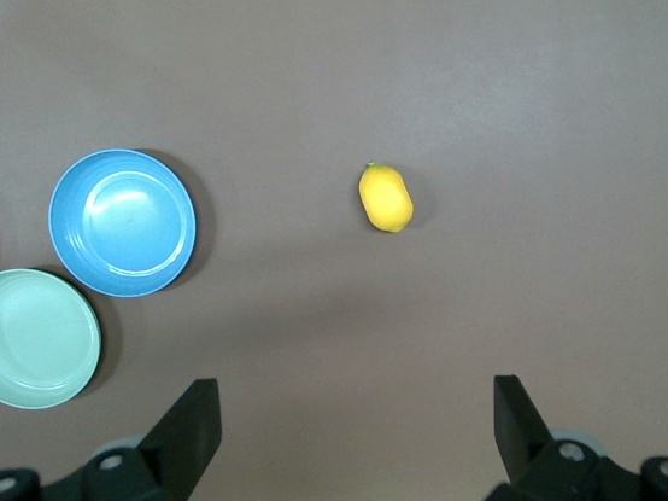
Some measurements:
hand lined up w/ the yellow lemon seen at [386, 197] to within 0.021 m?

no

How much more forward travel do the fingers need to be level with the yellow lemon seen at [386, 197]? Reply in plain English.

It's 0.403 m.

